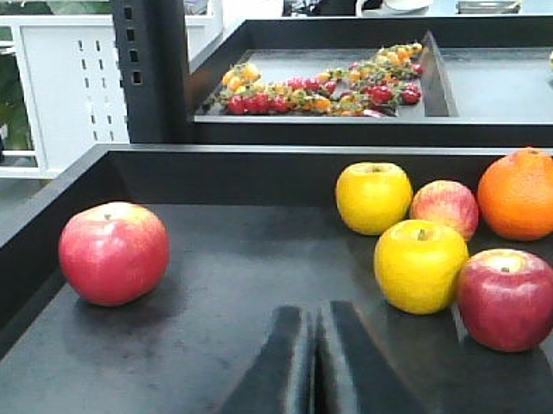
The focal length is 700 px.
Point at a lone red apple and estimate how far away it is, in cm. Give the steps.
Pixel: (114, 254)
Opposite edges: (63, 271), (169, 236)
Apparent size = sqrt((169 - 63)**2 + (271 - 236)**2) = 112 px
True size ~ 9.6 cm
Depth = focal length * true size / apparent size = 700 * 9.6 / 112 = 60.0 cm
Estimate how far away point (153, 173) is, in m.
0.849
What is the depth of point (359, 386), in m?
0.087
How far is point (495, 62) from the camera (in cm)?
143.7
